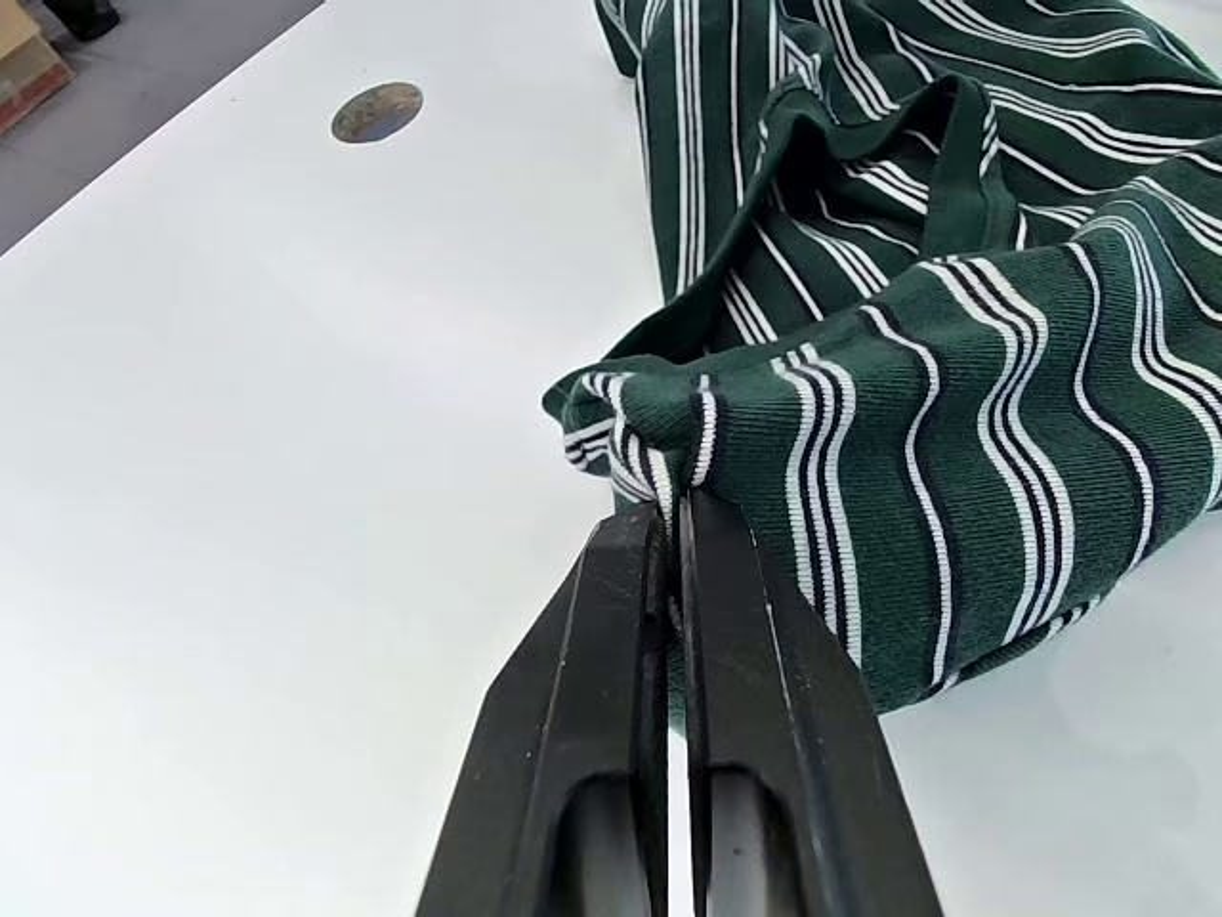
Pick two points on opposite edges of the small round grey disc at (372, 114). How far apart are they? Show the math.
True size: about 6.1 cm
Endpoints: (332, 135), (421, 91)
Size in pixels = sqrt((421 - 332)^2 + (135 - 91)^2) = 99 px
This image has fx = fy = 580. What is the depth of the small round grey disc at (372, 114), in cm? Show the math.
Distance from the camera = focal length * true size / size in pixels = 580 * 6.1 / 99 = 35.7 cm
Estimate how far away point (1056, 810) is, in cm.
15.2
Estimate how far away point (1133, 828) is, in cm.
14.8
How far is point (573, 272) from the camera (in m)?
0.269
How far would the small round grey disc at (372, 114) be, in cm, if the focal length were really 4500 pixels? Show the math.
Distance from the camera = focal length * true size / size in pixels = 4500 * 6.1 / 99 = 277.3 cm
